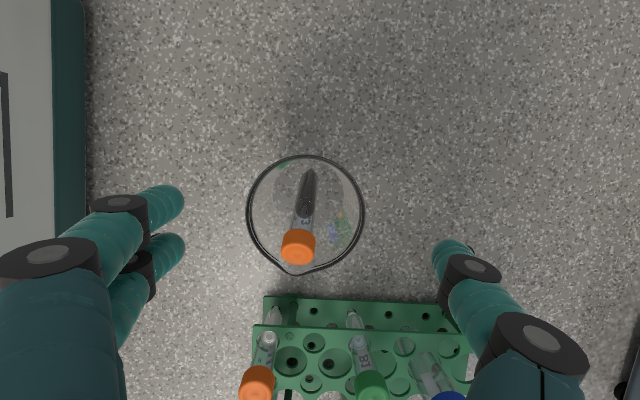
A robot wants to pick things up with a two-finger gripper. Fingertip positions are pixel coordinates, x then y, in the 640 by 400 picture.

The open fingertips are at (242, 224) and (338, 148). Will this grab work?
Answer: Yes

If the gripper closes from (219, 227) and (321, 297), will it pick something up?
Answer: No

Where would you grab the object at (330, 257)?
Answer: [[241, 200], [372, 214]]

